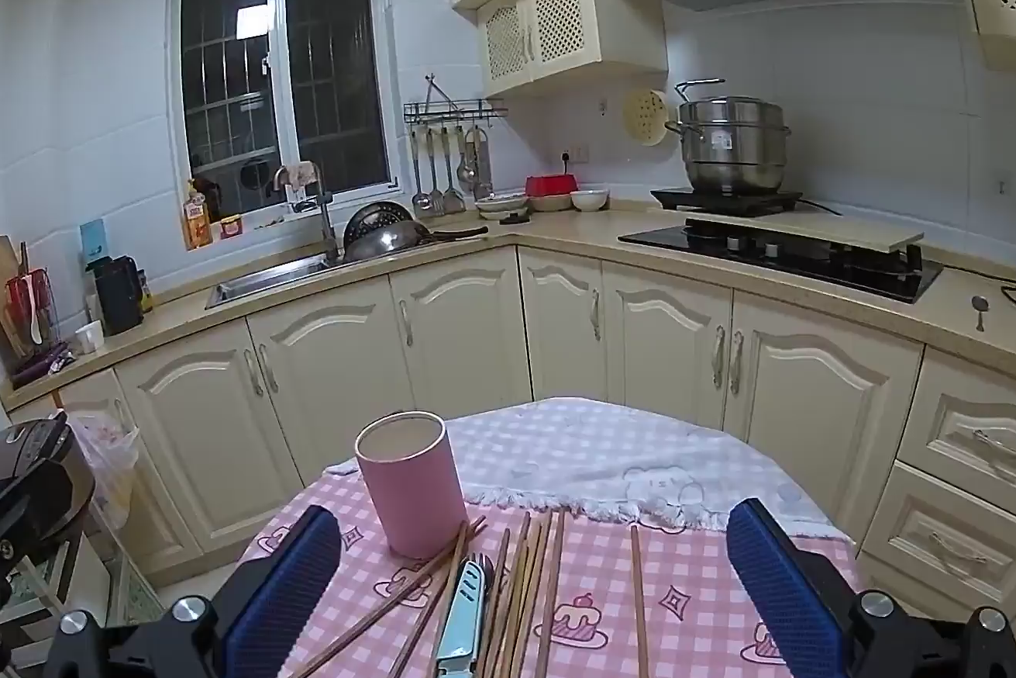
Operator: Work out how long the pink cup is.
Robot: approximately 131 millimeters
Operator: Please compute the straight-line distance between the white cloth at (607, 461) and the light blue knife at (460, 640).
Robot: approximately 254 millimeters
